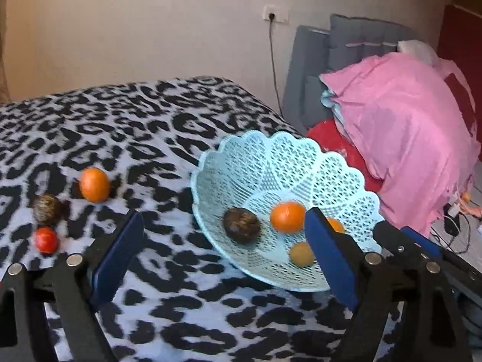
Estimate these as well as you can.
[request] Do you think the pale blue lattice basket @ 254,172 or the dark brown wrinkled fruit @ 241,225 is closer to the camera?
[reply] The dark brown wrinkled fruit.
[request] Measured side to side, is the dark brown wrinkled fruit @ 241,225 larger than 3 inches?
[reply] No.
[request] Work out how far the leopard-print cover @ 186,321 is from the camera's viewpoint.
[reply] About 6.3 inches.
